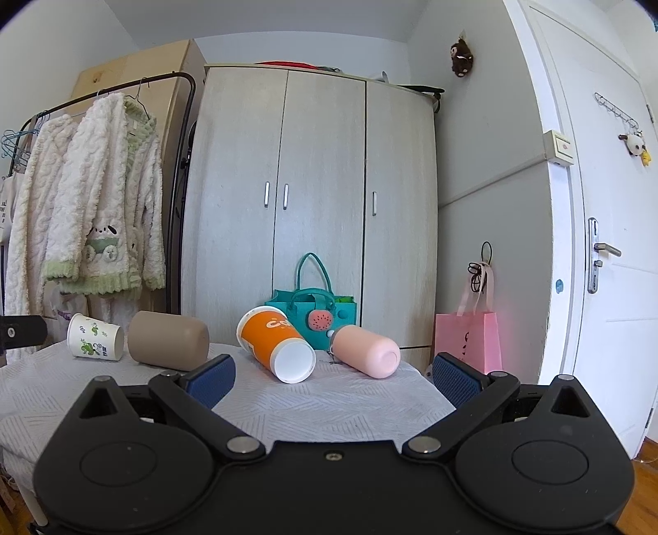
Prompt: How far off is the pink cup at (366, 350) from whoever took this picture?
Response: Its depth is about 41.0 cm.

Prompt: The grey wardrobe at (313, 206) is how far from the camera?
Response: Roughly 114.3 cm.

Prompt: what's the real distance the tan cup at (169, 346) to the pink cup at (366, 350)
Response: About 26.4 cm, straight-line.

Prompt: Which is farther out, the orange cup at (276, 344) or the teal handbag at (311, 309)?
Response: The teal handbag is deeper.

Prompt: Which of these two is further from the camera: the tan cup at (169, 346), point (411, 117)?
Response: It's point (411, 117).

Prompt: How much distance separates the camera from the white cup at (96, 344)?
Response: Roughly 33.1 cm from the viewpoint.

